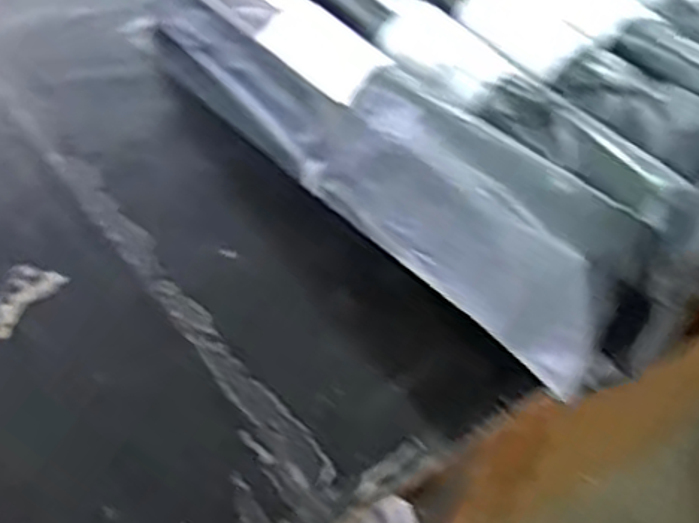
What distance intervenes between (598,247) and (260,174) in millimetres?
273

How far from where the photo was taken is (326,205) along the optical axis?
78.8cm

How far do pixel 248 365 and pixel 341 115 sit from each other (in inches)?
8.68

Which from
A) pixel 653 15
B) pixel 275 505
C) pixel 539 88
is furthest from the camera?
pixel 653 15

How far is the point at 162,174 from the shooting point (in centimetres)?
77.1

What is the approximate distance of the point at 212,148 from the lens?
2.632 ft

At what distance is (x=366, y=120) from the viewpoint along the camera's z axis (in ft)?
2.470

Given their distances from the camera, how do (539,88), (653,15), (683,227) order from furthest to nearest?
(653,15), (539,88), (683,227)

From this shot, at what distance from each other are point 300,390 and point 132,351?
12.0cm

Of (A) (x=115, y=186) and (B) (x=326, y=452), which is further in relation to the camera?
(A) (x=115, y=186)

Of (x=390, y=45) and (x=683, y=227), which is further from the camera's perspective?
(x=390, y=45)

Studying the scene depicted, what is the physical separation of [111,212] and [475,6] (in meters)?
0.357

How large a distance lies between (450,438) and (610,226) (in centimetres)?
17.9

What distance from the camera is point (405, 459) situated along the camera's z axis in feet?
2.113

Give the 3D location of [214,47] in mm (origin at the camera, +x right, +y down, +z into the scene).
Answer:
(-119, -189, 852)

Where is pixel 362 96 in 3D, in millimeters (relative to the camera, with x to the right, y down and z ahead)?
(9, -127, 752)

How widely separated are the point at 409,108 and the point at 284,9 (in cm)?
13.7

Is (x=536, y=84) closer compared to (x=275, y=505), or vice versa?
(x=275, y=505)

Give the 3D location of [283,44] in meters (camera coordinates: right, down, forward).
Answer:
(-0.053, -0.174, 0.780)

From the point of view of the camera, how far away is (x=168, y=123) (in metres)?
0.809

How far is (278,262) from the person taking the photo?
2.400 ft

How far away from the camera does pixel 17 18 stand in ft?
2.884

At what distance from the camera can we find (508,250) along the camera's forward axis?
686 millimetres
